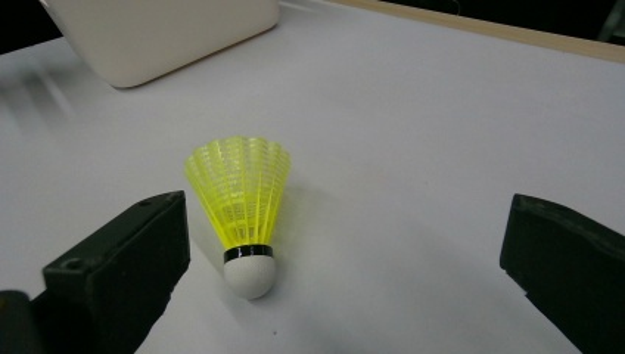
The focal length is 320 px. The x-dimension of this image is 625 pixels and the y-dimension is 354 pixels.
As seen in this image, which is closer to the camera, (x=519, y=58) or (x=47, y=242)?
(x=47, y=242)

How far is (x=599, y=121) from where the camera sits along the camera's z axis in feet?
0.764

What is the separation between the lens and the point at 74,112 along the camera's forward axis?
0.338m

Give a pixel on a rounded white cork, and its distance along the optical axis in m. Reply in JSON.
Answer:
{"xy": [251, 278], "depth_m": 0.160}

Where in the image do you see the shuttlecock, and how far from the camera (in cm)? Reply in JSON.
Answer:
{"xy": [243, 205], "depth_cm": 17.2}

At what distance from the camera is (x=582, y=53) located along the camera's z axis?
11.95 inches

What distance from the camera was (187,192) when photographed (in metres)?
0.233

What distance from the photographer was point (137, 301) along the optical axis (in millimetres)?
68

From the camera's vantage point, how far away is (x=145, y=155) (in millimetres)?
271

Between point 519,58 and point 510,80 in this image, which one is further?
point 519,58

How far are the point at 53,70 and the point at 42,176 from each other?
24.2 centimetres

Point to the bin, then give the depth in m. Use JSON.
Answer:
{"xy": [161, 34], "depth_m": 0.344}

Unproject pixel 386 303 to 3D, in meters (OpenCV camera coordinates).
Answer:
(0.037, 0.063, 0.160)

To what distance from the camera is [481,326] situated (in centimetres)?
14.7

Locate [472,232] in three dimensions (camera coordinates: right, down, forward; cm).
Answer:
(9.1, 3.2, 18.1)

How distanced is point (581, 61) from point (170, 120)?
15.29 inches

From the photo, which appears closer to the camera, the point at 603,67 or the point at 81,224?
the point at 81,224

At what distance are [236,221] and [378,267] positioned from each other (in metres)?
0.080

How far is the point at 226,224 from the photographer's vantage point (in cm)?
17.2

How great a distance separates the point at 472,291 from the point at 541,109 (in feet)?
0.574
